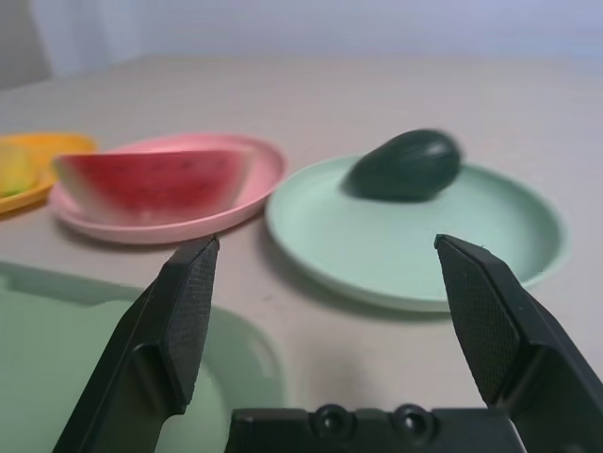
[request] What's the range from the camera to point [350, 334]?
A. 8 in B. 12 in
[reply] A.
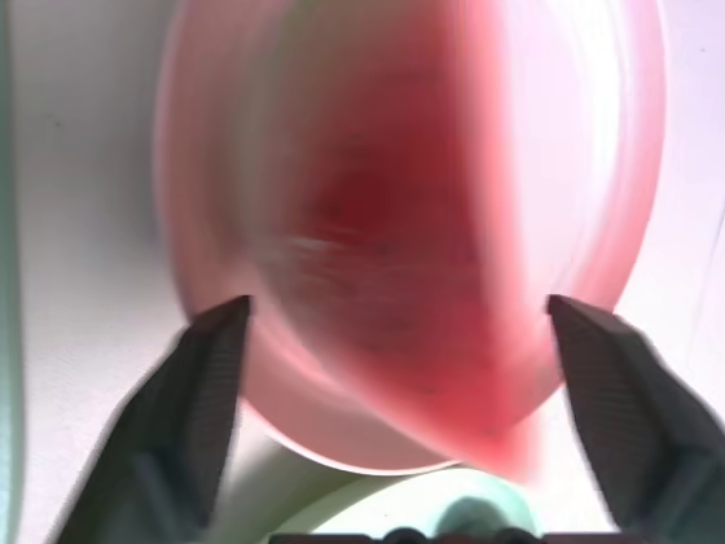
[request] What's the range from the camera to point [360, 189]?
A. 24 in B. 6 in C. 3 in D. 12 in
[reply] B.
